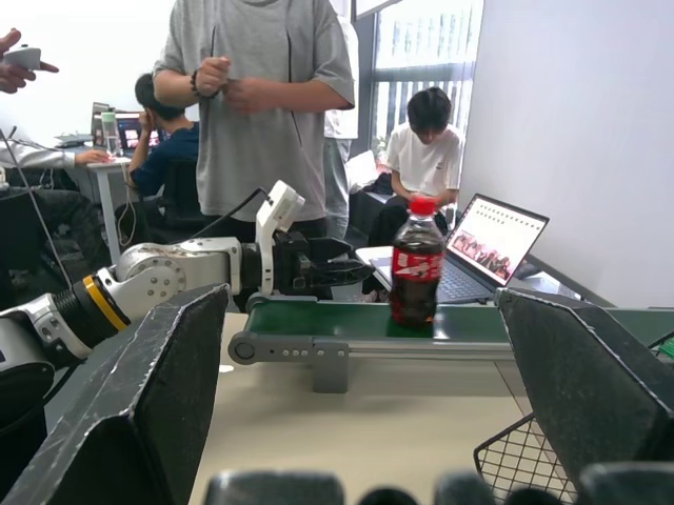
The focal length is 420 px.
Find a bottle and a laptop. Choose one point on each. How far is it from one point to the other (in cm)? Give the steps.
Bottle: pixel (417, 244), depth ≈ 46.0 cm
Laptop: pixel (495, 234), depth ≈ 109.3 cm
Difference across the image ≈ 34.1 cm
Depth difference = 109.3 - 46.0 = 63.3 cm
Distance = sqrt(difference across the image^2 + depth difference^2) = sqrt(34.1^2 + 63.3^2) = 71.9 cm
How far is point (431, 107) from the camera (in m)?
1.483
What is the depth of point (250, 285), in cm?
43.2
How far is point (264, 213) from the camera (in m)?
0.431
